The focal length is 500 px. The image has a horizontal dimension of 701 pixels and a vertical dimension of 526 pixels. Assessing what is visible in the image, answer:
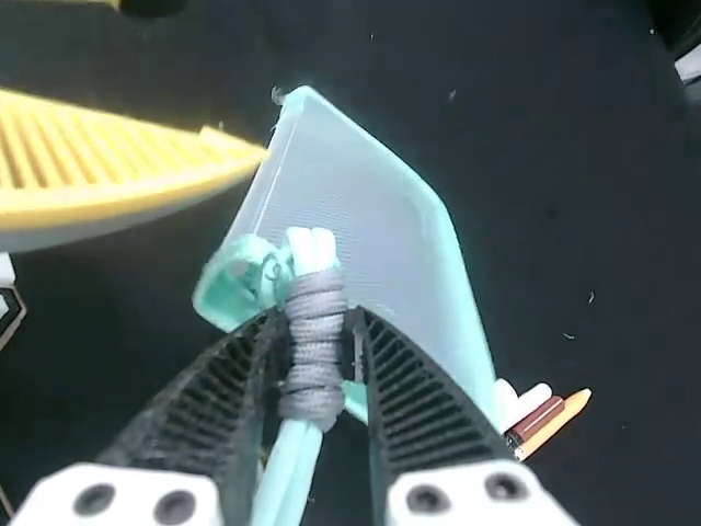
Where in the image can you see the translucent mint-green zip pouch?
(362, 230)

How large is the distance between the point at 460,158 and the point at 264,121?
0.473ft

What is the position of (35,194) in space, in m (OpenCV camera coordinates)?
(-0.046, -0.009, 0.075)

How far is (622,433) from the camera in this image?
374mm

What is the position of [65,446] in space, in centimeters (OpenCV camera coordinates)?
(-15.5, 10.6, 27.7)

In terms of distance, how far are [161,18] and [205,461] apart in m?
0.312

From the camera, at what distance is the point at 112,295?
11.47 inches

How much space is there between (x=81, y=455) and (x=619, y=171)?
42.8 centimetres

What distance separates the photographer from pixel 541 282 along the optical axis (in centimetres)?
37.2

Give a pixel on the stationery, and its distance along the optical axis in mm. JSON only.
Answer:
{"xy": [543, 415], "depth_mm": 358}

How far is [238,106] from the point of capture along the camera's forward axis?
322mm

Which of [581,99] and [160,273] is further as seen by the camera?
[581,99]

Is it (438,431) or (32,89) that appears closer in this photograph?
(438,431)

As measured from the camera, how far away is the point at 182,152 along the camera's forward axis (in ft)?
0.304

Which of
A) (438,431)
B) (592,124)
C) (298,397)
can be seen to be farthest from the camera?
(592,124)

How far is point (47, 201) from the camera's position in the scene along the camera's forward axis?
0.247 ft

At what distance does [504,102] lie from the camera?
15.00 inches

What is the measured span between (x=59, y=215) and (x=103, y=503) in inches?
1.72

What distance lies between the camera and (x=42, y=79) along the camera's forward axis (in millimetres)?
294
